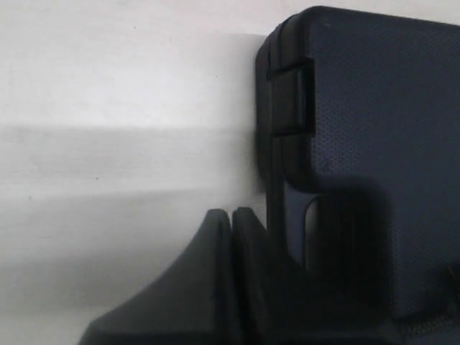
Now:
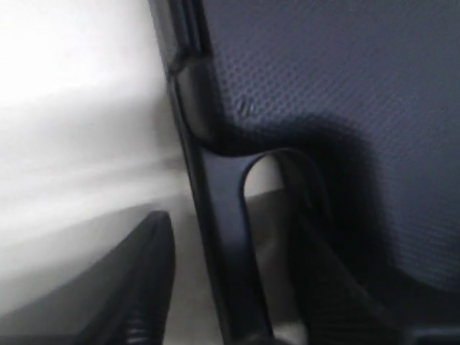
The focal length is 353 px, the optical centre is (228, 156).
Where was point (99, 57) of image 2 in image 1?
[217, 107]
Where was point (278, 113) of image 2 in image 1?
[344, 172]
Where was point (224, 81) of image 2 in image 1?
[319, 148]
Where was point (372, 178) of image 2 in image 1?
[390, 222]
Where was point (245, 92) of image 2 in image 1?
[328, 157]
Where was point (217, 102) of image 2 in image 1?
[311, 159]
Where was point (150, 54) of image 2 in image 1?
[249, 111]
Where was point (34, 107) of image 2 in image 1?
[172, 131]
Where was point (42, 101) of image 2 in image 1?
[177, 129]
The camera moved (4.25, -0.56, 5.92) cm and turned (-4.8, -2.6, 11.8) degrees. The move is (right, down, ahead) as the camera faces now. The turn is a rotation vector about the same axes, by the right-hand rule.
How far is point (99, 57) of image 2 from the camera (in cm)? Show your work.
Same point in image 1: (217, 107)
Lens distortion: small
Corrected for the turn = (217, 107) rotated by (4.8, 2.6, -11.8) degrees = (220, 78)
Shift in x = 220 - 99 = 121 px
Pixels from centre = 220 - 228 = -8 px
Depth = (focal length * move right - pixels from centre * move ahead) / shift = (353 * 4.25 - (-8) * 5.92) / 121 = (1500.25 - (-47.36)) / 121 = 1547.61 / 121 = 12.8 cm
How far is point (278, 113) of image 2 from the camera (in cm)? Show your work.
Same point in image 1: (344, 172)
Lens distortion: small
Corrected for the turn = (344, 172) rotated by (4.8, 2.6, -11.8) degrees = (360, 116)
Shift in x = 360 - 278 = 82 px
Pixels from centre = 360 - 228 = 132 px
Depth = (focal length * move right - pixels from centre * move ahead) / shift = (353 * 4.25 - 132 * 5.92) / 82 = (1500.25 - 781.44) / 82 = 718.81 / 82 = 8.8 cm
